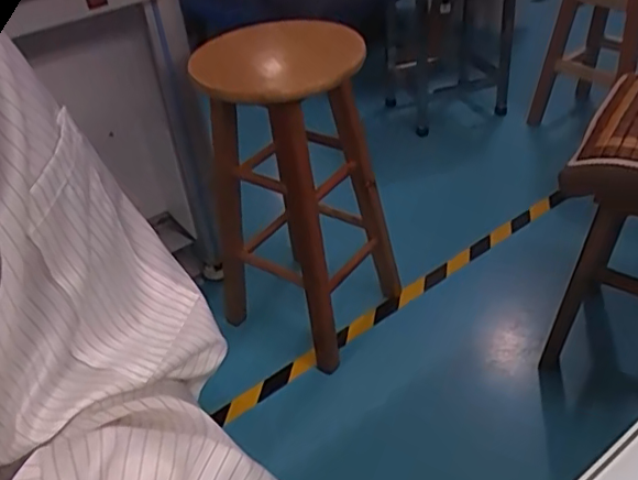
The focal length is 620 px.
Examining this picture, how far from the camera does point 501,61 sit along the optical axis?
216.8cm

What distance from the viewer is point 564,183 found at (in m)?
1.044

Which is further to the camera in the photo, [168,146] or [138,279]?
[168,146]

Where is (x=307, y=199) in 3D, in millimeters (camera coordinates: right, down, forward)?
(-20, -69, 1070)

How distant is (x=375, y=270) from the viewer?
1.404 meters

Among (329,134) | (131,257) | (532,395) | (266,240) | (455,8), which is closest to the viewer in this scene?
(131,257)

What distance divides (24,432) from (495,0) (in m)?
1.803

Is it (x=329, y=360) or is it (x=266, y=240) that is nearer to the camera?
(x=329, y=360)

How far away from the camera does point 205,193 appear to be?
123.7 cm

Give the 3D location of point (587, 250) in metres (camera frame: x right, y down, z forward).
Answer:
(0.519, 0.020, 1.197)

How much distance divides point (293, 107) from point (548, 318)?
79.8 cm

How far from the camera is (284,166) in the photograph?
109.9cm

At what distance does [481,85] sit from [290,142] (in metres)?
1.573

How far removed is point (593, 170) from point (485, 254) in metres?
0.740

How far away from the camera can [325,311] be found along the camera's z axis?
1.170m

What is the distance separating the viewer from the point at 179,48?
3.686 feet

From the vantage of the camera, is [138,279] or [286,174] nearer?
[138,279]

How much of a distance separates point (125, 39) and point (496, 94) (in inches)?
62.47

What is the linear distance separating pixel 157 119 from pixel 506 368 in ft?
3.049

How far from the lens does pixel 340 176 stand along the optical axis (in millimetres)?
1302

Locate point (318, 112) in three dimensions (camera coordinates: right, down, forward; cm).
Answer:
(-0.1, -23.8, 116.0)

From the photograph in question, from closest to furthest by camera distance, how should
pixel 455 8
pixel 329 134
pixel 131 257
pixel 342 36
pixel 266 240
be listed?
1. pixel 131 257
2. pixel 342 36
3. pixel 329 134
4. pixel 266 240
5. pixel 455 8

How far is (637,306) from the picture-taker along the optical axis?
114.3cm
